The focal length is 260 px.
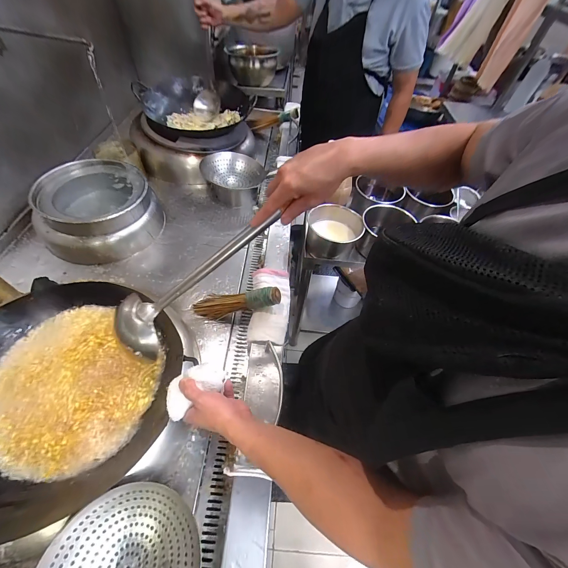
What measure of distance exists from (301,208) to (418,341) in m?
0.266

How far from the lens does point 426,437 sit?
8.35 inches

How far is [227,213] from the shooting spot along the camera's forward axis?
3.413 ft

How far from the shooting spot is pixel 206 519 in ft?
1.710

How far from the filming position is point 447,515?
8.75 inches

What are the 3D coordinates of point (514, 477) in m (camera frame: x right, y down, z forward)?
(0.145, 0.122, 0.163)

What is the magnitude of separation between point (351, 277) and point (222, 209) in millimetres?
638

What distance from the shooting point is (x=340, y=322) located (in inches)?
53.66

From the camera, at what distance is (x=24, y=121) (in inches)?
40.71

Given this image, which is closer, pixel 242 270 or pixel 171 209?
pixel 242 270

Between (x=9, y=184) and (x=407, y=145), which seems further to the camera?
(x=9, y=184)

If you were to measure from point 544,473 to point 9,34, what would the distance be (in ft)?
4.631

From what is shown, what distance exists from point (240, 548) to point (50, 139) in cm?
158.4

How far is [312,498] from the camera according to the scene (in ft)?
1.013

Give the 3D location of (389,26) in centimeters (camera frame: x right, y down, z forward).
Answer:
(35.6, -86.9, 87.8)

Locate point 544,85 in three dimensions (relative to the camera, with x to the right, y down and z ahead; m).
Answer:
(1.471, -1.119, 1.464)

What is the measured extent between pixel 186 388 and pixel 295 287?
1378 millimetres

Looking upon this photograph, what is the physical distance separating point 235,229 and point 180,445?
28.48 inches

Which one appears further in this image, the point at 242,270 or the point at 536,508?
the point at 242,270

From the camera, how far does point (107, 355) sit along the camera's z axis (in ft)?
1.891

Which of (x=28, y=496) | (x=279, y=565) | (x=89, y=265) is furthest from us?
(x=279, y=565)

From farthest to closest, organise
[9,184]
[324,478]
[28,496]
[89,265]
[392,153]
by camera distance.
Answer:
[9,184], [89,265], [28,496], [392,153], [324,478]

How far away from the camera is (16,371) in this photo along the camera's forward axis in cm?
54.8
